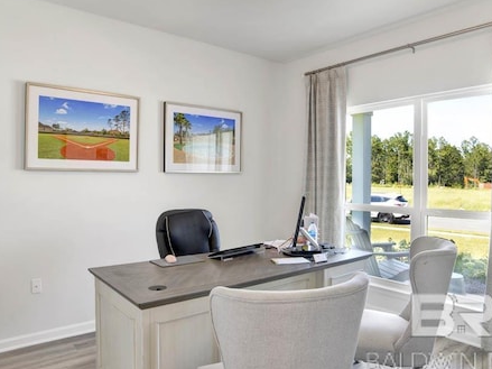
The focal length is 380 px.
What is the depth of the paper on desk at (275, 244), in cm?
271.6
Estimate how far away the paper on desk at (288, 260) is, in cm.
229.9
